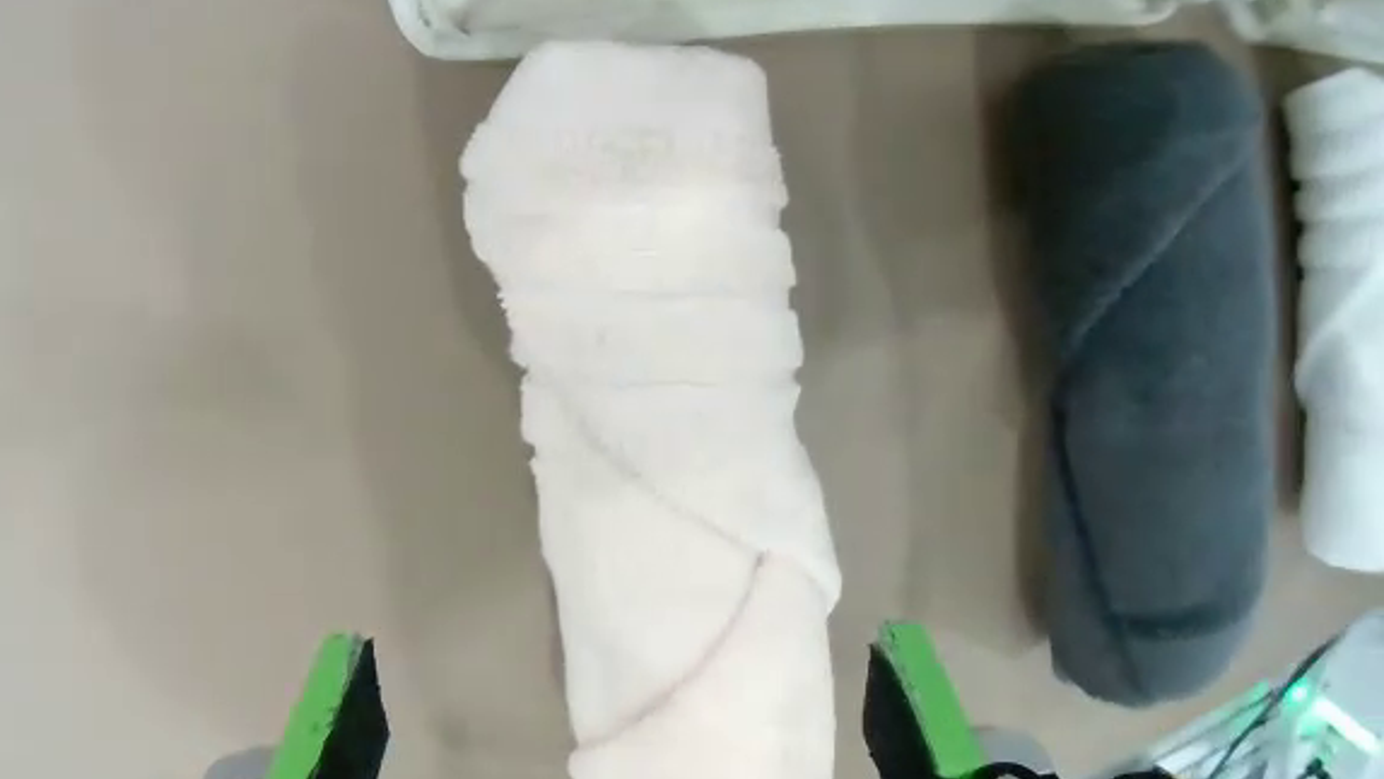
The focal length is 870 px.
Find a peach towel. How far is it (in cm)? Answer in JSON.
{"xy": [649, 512], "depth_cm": 18.7}
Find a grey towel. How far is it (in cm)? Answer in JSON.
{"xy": [1144, 360], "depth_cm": 22.1}
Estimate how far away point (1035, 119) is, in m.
0.236
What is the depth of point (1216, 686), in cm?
33.6
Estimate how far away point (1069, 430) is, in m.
0.249
